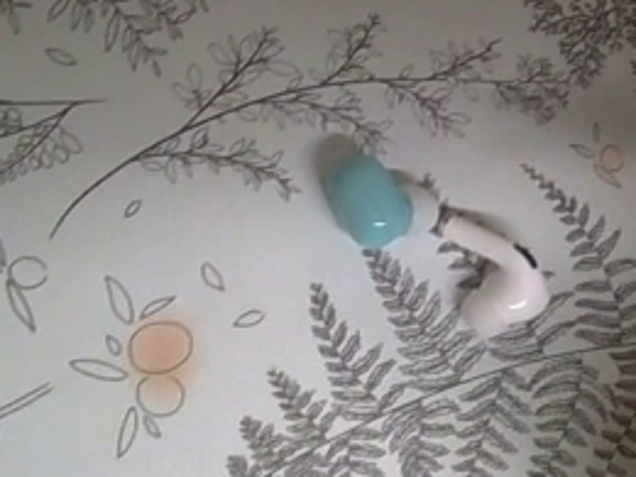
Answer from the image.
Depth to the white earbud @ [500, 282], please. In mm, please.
Roughly 228 mm
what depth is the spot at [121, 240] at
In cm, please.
Roughly 20.9 cm
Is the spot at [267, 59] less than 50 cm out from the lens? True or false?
True
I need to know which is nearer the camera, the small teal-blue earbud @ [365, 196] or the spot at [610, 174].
The small teal-blue earbud @ [365, 196]
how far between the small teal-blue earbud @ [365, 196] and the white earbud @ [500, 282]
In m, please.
Roughly 0.041 m
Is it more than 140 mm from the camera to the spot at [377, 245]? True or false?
True
